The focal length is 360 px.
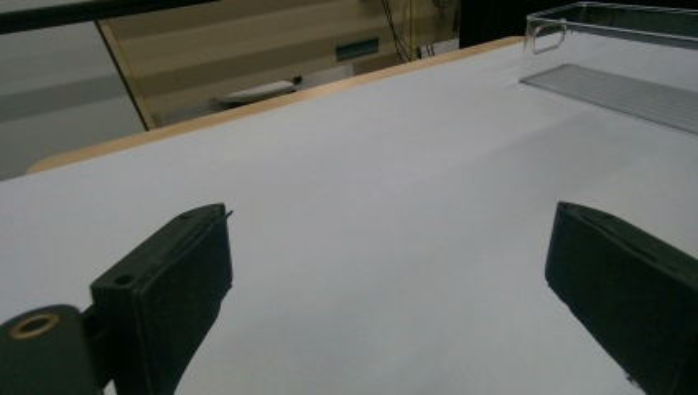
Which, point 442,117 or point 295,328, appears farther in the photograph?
point 442,117

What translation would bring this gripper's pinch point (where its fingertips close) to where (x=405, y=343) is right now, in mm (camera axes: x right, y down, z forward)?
(18, 63, 59)

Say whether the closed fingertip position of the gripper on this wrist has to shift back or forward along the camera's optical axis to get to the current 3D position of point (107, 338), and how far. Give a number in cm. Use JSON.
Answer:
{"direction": "back", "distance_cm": 5.4}

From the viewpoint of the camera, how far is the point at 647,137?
11.94 inches

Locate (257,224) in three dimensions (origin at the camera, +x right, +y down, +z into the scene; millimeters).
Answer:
(-67, 20, 260)

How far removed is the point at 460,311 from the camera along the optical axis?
18.4cm

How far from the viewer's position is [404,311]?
0.614 ft

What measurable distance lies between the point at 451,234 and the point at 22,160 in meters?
1.489

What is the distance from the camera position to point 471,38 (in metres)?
1.395

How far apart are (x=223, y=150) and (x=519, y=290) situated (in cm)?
29.5

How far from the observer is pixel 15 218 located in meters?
0.296

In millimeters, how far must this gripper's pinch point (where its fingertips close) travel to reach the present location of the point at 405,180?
179

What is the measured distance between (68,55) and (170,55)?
0.952 ft

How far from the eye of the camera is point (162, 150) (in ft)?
1.226

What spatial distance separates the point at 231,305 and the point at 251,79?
4.492ft

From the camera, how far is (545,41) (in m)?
0.390

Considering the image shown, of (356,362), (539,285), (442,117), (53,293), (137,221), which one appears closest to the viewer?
(356,362)

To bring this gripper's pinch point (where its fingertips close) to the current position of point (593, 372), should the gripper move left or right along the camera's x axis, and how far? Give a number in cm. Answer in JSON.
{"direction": "right", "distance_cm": 9.6}

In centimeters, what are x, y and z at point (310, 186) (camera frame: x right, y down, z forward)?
(-3.2, -0.9, 29.3)

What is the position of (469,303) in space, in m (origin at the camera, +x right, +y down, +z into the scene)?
(0.063, 0.056, 0.187)

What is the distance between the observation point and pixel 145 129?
1325mm

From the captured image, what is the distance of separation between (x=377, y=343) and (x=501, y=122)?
26.8cm

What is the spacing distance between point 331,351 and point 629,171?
0.256m

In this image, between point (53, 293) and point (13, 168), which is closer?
point (53, 293)

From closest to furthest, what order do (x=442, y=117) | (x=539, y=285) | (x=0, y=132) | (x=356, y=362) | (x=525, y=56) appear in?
(x=356, y=362)
(x=539, y=285)
(x=442, y=117)
(x=525, y=56)
(x=0, y=132)

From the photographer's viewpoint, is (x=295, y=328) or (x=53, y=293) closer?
(x=295, y=328)

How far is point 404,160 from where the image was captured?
312 millimetres
